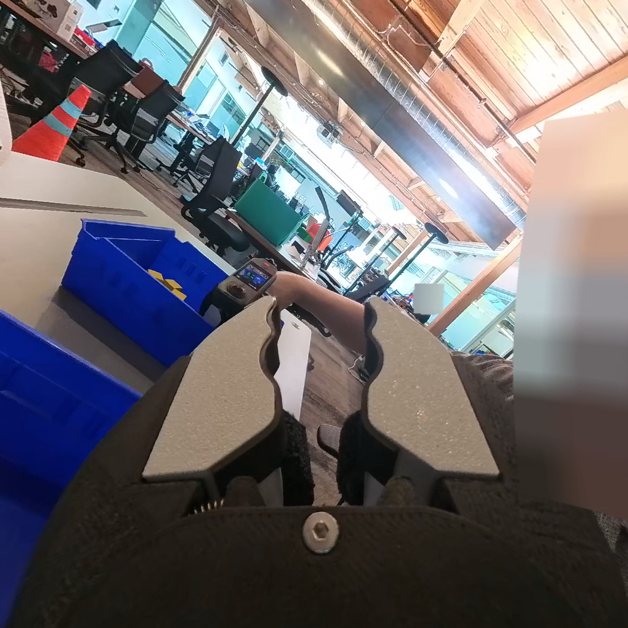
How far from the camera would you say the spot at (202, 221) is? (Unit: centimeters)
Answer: 241 centimeters
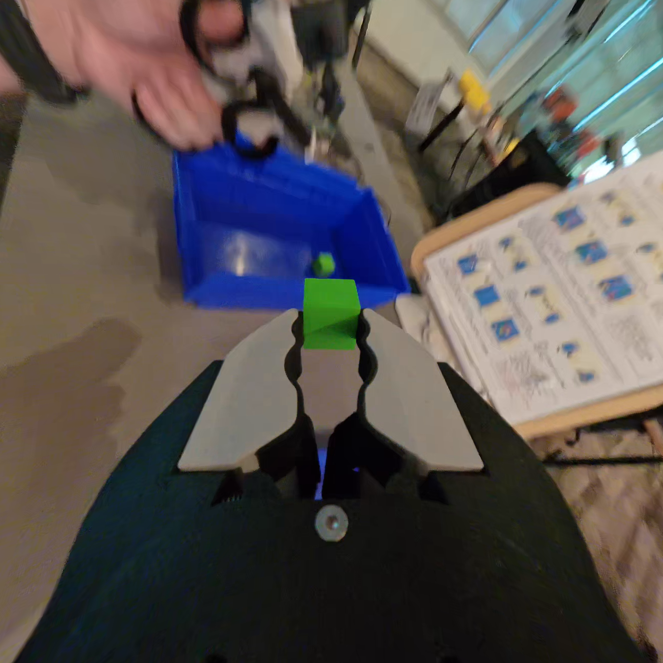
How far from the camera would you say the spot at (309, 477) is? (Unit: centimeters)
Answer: 31 centimeters
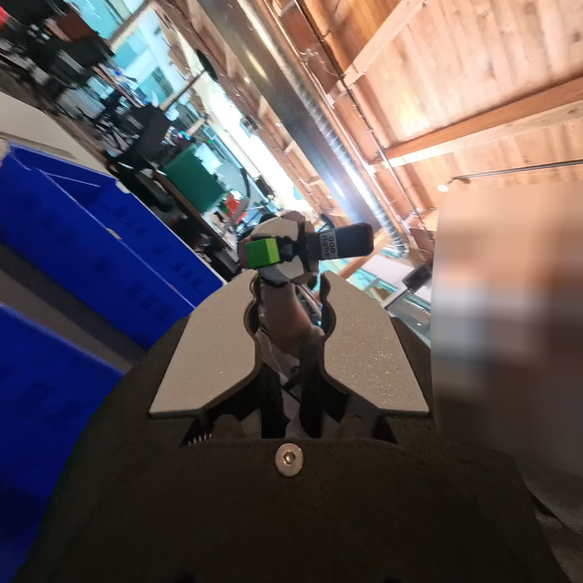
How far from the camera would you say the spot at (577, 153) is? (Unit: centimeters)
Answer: 212 centimeters
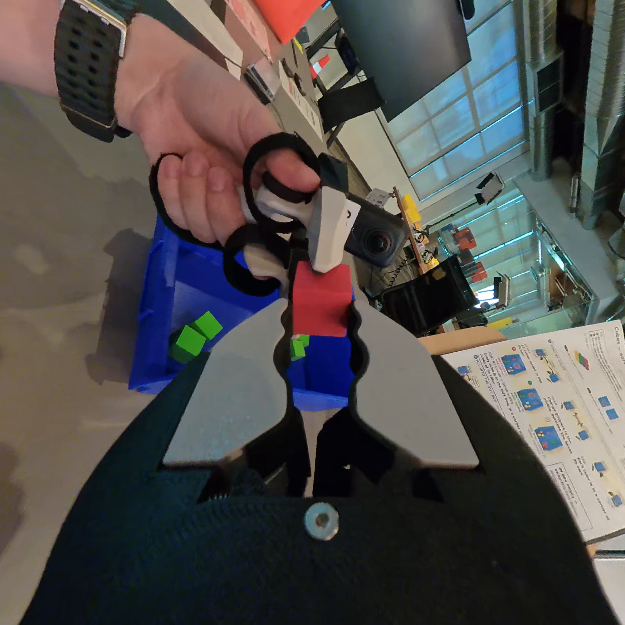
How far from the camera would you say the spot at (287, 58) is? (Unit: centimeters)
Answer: 140 centimeters
